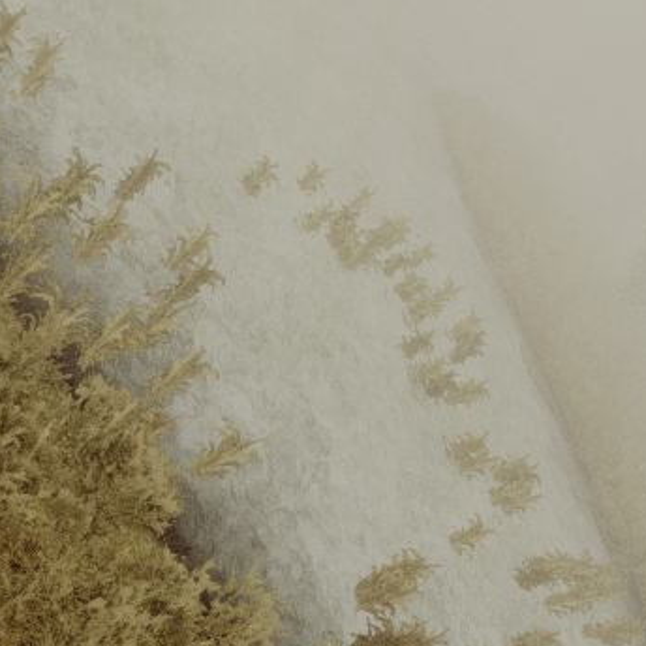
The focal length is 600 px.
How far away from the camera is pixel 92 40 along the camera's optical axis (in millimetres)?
7990

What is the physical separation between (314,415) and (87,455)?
350cm

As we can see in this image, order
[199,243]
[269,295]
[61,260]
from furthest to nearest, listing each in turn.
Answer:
[269,295] → [199,243] → [61,260]

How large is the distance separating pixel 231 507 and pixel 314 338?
3494mm

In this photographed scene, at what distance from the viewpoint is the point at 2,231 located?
4.88 metres

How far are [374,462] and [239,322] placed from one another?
2576 millimetres

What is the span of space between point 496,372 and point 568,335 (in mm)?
6207

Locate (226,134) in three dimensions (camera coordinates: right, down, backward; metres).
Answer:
(-1.58, -2.90, -9.71)

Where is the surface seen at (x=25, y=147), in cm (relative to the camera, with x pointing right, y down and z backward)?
(-289, -167, -572)

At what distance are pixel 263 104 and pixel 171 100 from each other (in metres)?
3.09

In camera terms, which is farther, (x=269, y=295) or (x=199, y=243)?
(x=269, y=295)

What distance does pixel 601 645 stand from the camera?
32.6 feet

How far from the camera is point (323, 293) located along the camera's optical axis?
9355 millimetres

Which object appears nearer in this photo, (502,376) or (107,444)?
(107,444)

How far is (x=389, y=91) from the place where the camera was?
1924 centimetres

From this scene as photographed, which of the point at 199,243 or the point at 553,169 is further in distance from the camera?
the point at 553,169

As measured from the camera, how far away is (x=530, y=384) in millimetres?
14367

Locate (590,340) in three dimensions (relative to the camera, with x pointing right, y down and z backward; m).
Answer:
(8.41, 0.73, -20.49)

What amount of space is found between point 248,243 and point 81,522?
5.18 metres

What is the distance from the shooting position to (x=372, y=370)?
924 centimetres

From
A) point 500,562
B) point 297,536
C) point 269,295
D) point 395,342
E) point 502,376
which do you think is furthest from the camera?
point 502,376

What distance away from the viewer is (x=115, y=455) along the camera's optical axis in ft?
14.3
